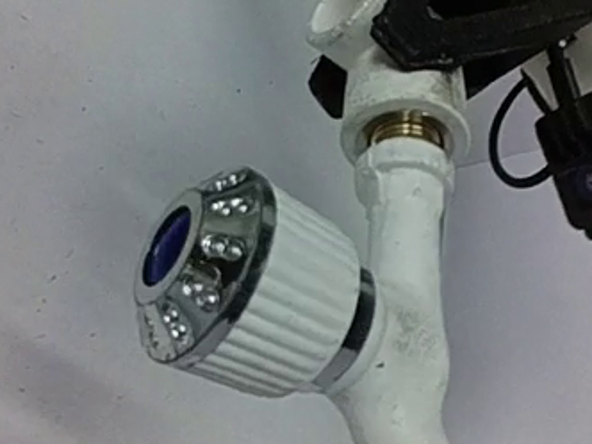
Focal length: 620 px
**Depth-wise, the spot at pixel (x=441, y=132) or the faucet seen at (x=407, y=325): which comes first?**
faucet seen at (x=407, y=325)

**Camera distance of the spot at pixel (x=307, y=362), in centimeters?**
10.9

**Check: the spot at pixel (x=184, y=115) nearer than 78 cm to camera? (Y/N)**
Y

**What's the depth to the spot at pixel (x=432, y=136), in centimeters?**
15.9

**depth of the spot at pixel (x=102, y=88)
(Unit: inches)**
15.9

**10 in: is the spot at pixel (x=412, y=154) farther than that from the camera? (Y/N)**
N

